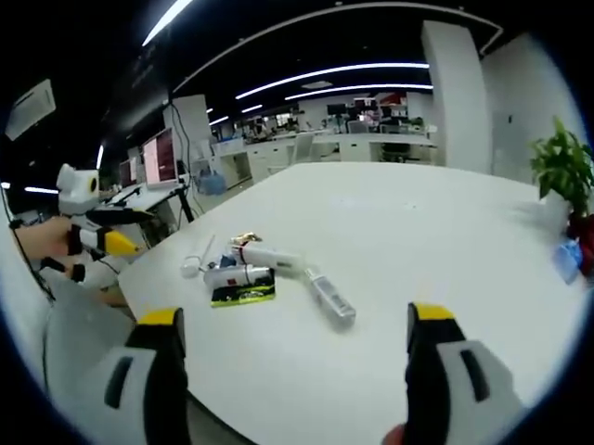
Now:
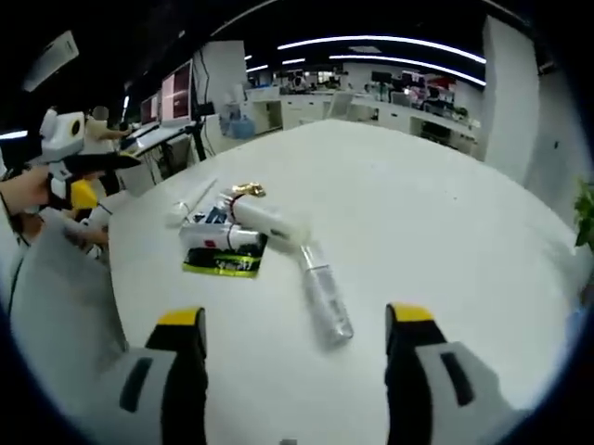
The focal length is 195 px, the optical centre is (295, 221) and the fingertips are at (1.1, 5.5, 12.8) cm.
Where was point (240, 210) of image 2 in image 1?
[249, 253]
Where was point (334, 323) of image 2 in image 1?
[337, 309]
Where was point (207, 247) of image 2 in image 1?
[229, 285]
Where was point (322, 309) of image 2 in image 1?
[328, 304]
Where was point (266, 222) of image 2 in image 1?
[272, 259]
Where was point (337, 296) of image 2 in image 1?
[337, 292]
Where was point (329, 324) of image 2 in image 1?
[333, 312]
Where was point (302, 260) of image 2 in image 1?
[306, 280]
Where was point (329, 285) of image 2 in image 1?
[329, 287]
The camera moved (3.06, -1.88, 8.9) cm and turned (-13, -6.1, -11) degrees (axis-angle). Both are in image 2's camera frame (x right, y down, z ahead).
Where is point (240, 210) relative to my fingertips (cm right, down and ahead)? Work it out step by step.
In image 1: (249, 253)
Lens distortion: small
Corrected for the turn = (249, 253) rotated by (13, 6.1, 11) degrees = (270, 201)
Disparity in x = 270 − 240 = 30 px
Pixels from centre = 270 − 295 = -25 px
Depth = (focal length × move right − pixels from centre × move ahead) / disparity = (195 × 3.06 − (-25) × 8.9) / 30 = (596.7 − (-222.5)) / 30 = 819.2 / 30 = 27.3 cm
Right of the camera = (x − centre x) × depth / focal length = (240 − 295) × 27.3 / 195 = -7.7 cm
Down from the camera = (y − centre y) × depth / focal length = (210 − 221) × 27.3 / 195 = -1.5 cm
Offset = (right, down, depth) − fingertips = (-7.7, -1.5, 27.3) − (1.1, 5.5, 12.8) = (-8.8, -7.0, 14.5) cm
Is that point where the fingertips would close? no
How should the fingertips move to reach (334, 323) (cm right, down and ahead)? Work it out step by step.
In image 1: (337, 309)
Lens distortion: large, but it has little effect on this depth
Corrected for the turn = (337, 309) rotated by (13, 6.1, 11) degrees = (342, 269)
Disparity in y = 269 − 323 = -54 px
Pixels from centre = 269 − 221 = 48 px
Depth = (focal length × move down − pixels from centre × move ahead) / disparity = (195 × (-1.88) − 48 × 8.9) / (-54) = (-366.6 − 427.2) / (-54) = -793.8 / (-54) = 14.7 cm
Right of the camera ≈ 3.3 cm
Down from the camera ≈ 8.6 cm
Offset = (right, down, depth) − fingertips = (3.3, 8.6, 14.7) − (1.1, 5.5, 12.8) = (2.2, 3.1, 1.9) cm
Is that point where the fingertips would close? no
